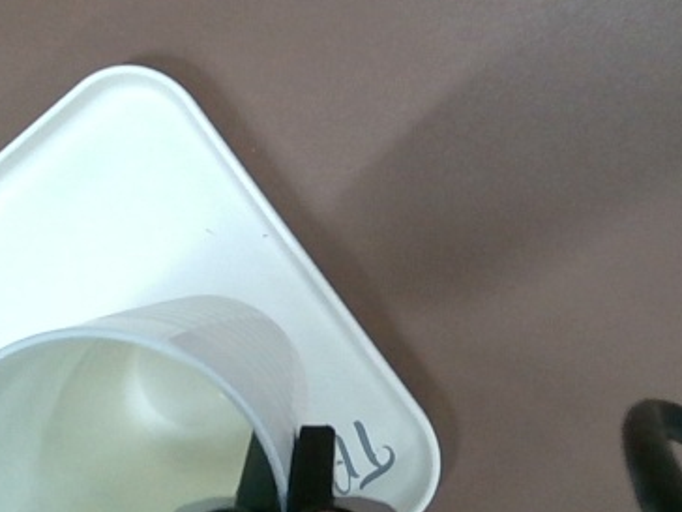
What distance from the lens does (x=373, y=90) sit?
283 mm

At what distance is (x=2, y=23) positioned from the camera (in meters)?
0.30

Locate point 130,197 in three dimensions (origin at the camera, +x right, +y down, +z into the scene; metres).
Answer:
(-0.089, -0.025, 0.304)

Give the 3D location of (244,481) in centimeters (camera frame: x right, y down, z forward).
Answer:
(-1.8, 4.2, 13.9)

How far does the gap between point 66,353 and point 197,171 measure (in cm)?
12.6

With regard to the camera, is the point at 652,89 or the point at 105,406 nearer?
the point at 105,406

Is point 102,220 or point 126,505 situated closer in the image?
point 126,505

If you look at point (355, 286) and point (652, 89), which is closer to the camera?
point (652, 89)

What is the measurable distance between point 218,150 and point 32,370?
14.4 cm

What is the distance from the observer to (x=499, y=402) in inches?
11.76

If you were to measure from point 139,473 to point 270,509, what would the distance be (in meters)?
0.09

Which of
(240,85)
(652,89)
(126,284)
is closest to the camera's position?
(652,89)

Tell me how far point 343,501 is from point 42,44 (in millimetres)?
243

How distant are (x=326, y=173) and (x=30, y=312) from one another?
0.479 ft

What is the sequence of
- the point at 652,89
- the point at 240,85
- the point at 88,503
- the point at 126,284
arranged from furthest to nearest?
the point at 126,284 → the point at 240,85 → the point at 652,89 → the point at 88,503

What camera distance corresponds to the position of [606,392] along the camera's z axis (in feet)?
0.96

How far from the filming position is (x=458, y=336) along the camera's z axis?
29.6cm

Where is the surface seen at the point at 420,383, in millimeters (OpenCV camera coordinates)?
(33, 52, 302)

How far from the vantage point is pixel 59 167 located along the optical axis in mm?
306

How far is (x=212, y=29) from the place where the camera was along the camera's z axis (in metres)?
0.29

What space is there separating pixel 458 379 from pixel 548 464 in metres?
0.05

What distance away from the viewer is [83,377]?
20.0cm

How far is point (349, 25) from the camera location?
0.918 ft
